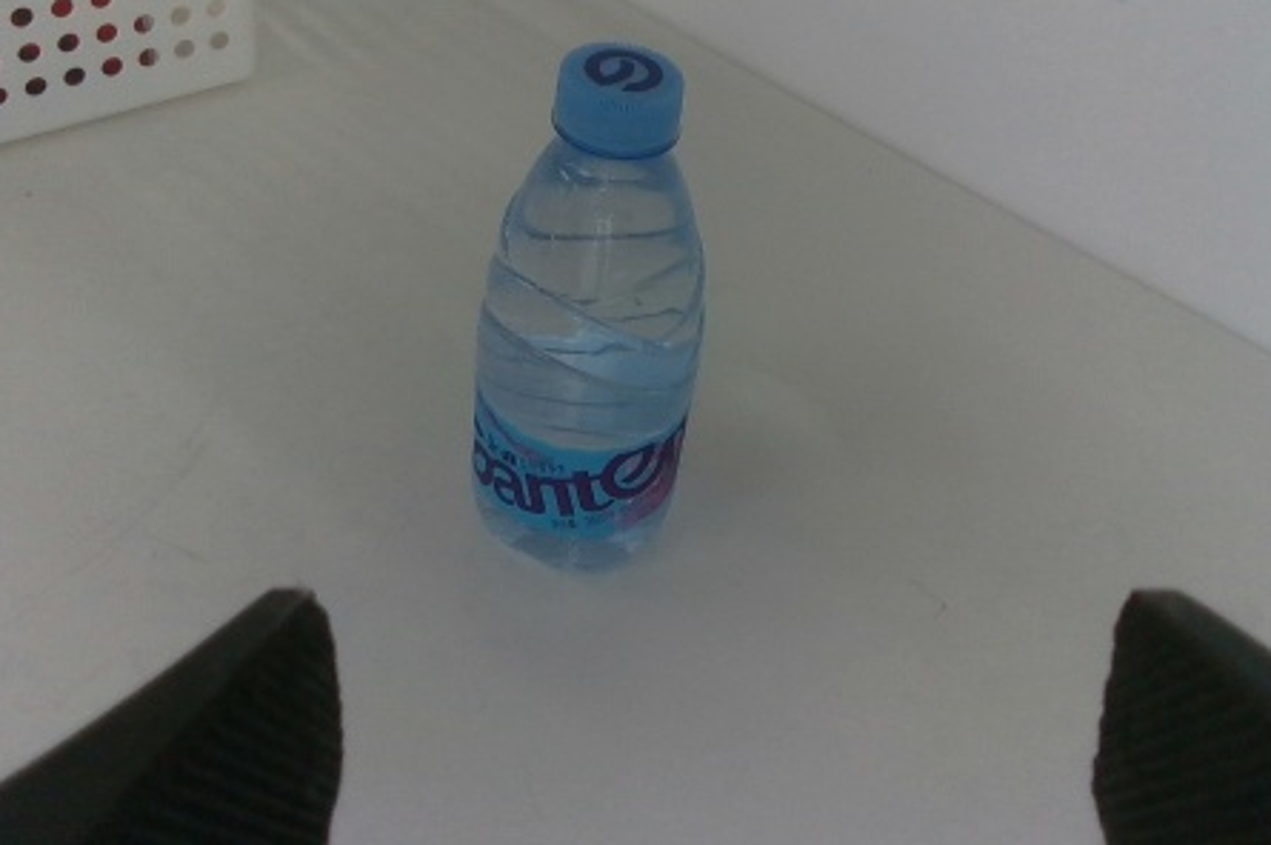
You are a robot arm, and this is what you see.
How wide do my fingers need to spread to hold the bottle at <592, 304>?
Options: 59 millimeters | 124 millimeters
59 millimeters

